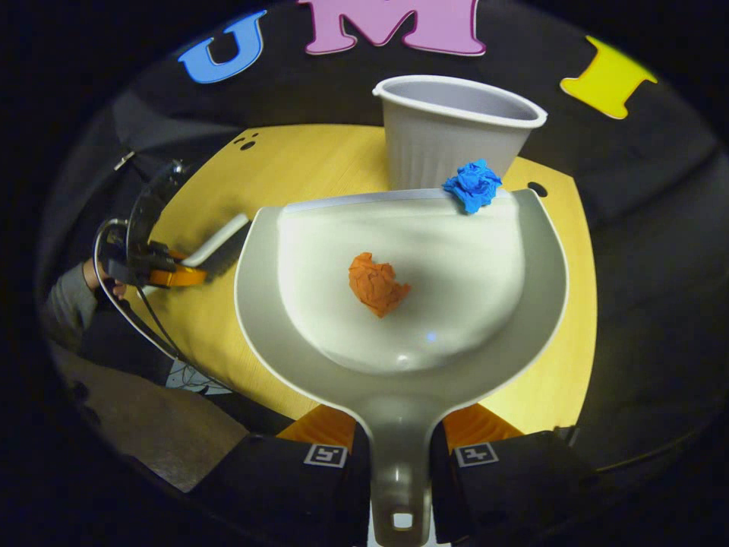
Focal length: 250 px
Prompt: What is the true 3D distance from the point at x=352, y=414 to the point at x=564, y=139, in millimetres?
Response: 479 mm

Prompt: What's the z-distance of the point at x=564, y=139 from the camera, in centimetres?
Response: 23.2 cm

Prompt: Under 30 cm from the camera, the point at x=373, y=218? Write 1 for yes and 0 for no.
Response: 1

